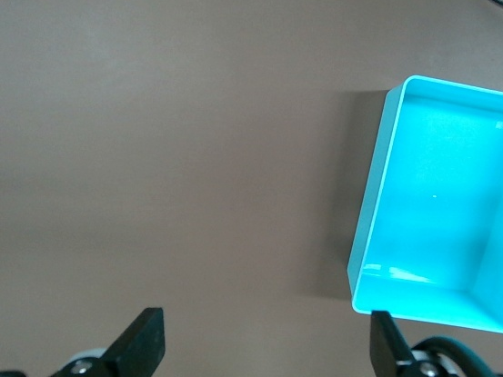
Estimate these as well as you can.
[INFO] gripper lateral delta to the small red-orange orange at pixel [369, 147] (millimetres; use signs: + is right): no small red-orange orange in view
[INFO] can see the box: yes
